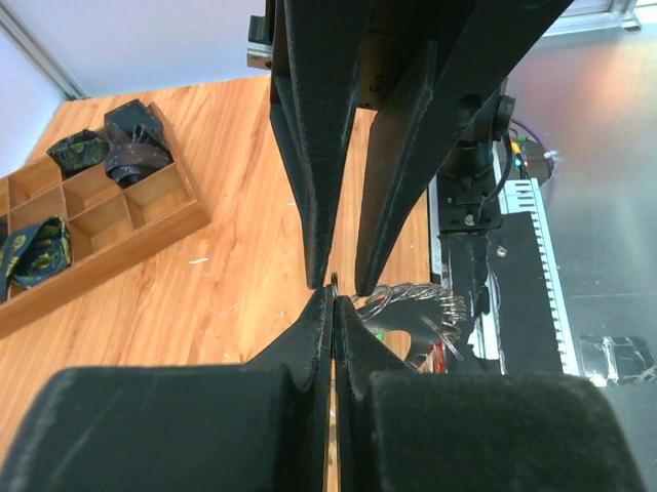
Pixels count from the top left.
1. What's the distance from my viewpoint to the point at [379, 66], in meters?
0.128 m.
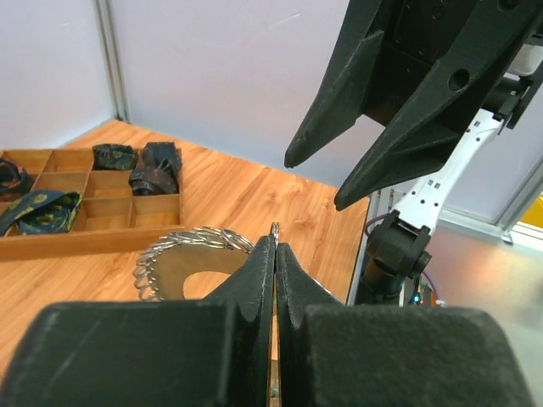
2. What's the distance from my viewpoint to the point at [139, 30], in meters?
0.782 m.
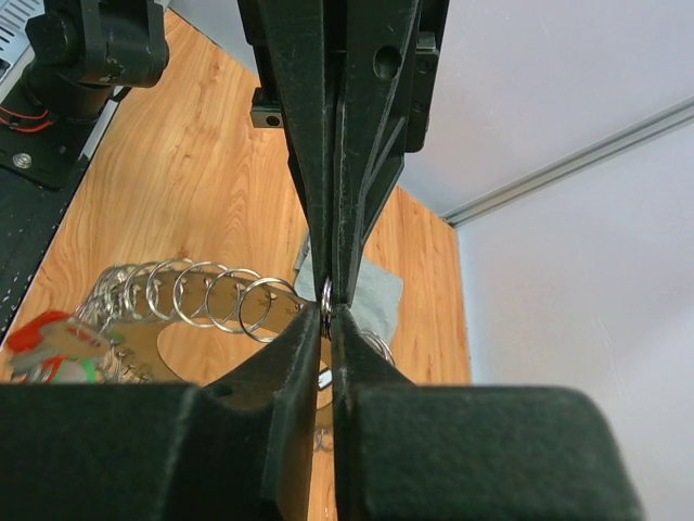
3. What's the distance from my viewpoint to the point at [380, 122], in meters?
0.132 m.
